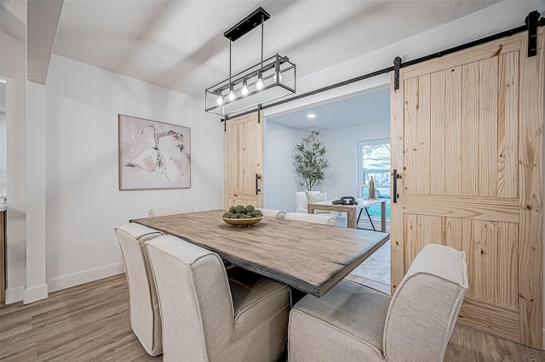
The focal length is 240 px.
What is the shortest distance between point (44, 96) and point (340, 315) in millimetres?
3253

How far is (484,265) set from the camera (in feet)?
6.13

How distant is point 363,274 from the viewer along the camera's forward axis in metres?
2.94

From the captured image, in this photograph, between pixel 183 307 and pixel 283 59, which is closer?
pixel 183 307

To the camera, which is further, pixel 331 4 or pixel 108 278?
pixel 108 278

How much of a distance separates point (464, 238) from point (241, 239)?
1.80 m

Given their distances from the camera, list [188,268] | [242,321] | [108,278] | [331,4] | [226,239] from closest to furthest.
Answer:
[188,268], [242,321], [226,239], [331,4], [108,278]

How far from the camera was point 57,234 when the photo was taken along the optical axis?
8.41ft

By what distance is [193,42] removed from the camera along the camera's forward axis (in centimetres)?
230

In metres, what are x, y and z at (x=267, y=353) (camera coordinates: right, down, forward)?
(-0.02, 0.91, 1.27)

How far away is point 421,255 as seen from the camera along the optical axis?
107cm

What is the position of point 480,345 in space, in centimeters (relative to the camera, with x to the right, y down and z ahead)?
(146, 116, 169)

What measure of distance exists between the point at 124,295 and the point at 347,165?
5121mm

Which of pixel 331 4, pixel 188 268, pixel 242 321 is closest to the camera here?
pixel 188 268

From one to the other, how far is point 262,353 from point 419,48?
106 inches

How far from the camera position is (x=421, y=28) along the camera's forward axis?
2.12 meters

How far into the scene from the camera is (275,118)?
17.1 ft

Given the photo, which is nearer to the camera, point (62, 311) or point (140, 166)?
point (62, 311)

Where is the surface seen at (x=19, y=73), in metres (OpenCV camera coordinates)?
(-2.43, -1.03, 2.31)

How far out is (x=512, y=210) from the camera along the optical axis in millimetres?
1751

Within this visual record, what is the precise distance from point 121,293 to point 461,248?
3.18 meters

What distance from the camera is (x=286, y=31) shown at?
2.13 metres

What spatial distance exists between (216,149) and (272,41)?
7.21 feet
